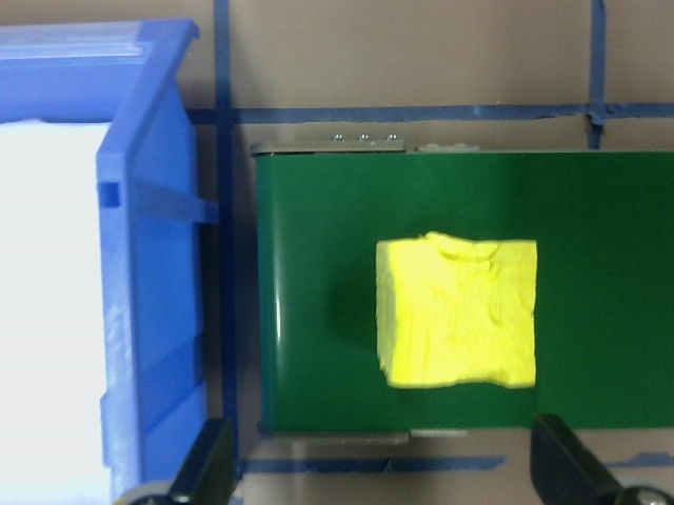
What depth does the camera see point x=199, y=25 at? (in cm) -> 34.2 cm
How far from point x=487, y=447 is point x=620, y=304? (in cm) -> 14.7 cm
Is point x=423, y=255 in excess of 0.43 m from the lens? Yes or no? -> no
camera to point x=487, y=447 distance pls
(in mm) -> 351 mm
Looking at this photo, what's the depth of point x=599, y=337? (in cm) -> 27.0 cm
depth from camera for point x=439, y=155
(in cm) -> 26.8 cm
